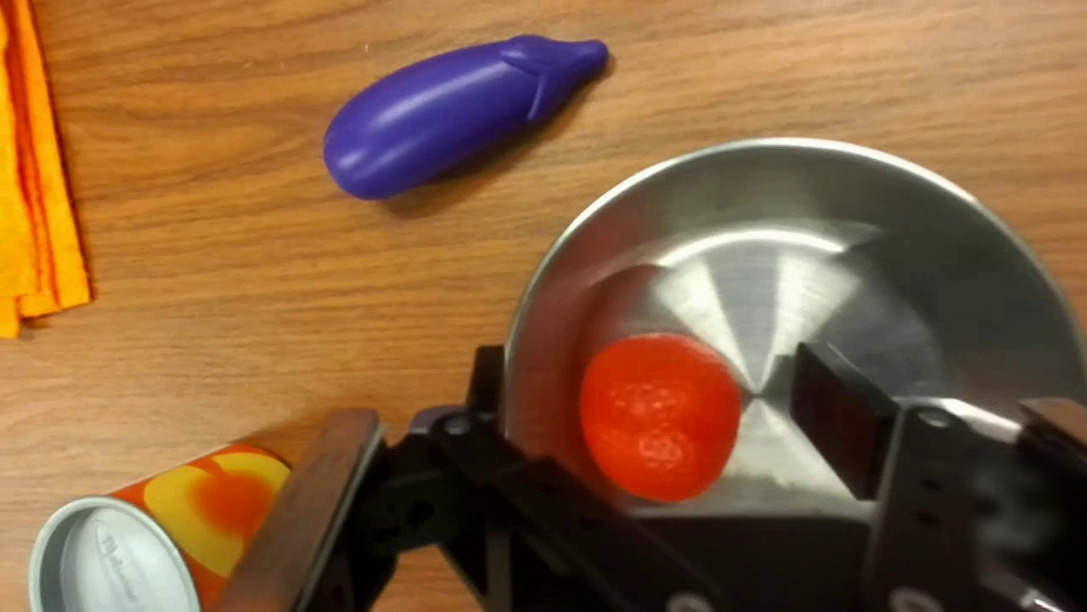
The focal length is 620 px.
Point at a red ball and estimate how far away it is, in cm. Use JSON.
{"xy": [658, 385], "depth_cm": 16.2}
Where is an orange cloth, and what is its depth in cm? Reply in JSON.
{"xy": [43, 270], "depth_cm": 25.4}
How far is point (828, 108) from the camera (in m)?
0.17
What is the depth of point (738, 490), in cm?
18.7
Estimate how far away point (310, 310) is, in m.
0.23
